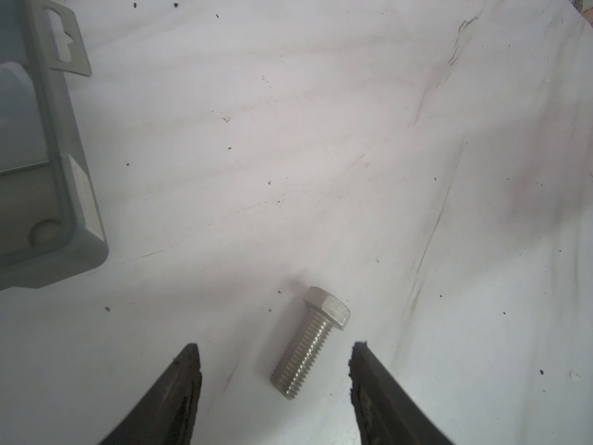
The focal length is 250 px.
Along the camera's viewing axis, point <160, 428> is 63 mm out.
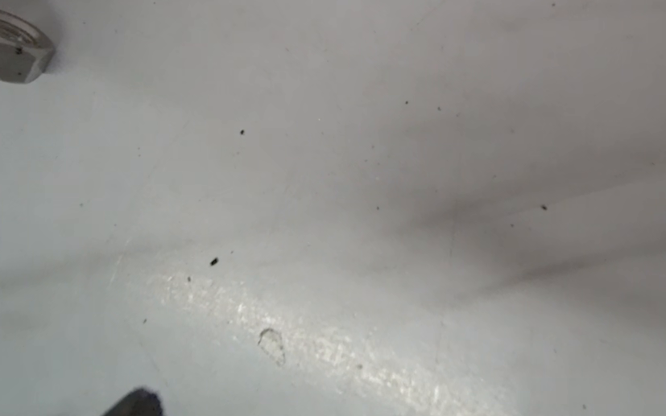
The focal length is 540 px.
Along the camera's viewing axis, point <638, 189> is 133 mm out.
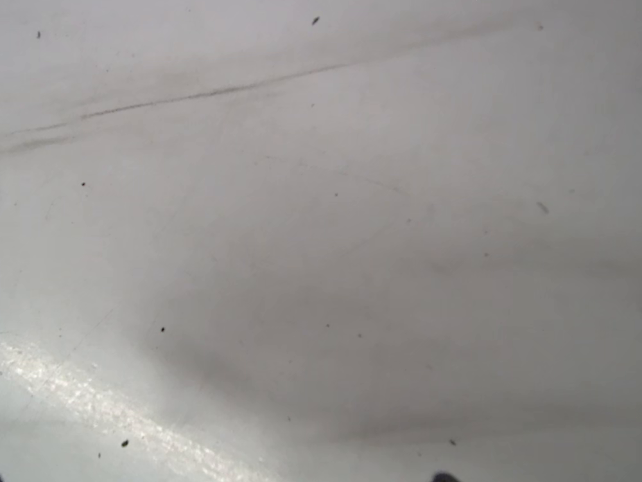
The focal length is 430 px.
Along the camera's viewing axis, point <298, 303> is 136 mm out.
